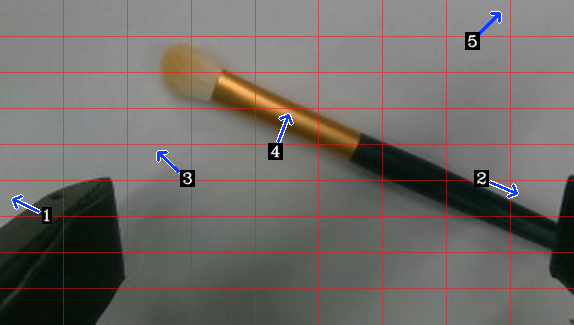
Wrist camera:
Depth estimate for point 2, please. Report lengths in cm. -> 11.4 centimeters
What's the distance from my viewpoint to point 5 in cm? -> 11.4 centimeters
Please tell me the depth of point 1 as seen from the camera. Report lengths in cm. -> 10.5 centimeters
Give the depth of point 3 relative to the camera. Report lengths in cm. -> 10.8 centimeters
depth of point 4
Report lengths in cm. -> 10.5 centimeters
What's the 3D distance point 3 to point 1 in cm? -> 3.6 centimeters
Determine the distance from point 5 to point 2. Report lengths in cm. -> 4.7 centimeters
